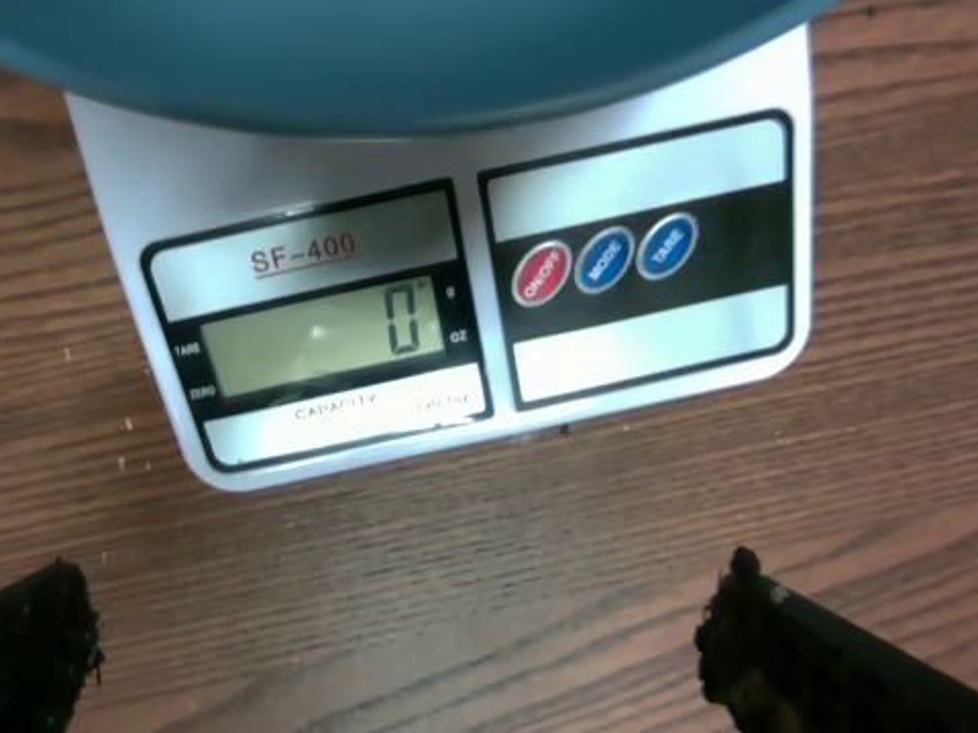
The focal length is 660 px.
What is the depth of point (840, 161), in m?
0.163
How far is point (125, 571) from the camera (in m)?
0.177
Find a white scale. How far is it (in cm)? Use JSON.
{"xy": [408, 296], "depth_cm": 14.8}
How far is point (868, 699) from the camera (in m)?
0.067
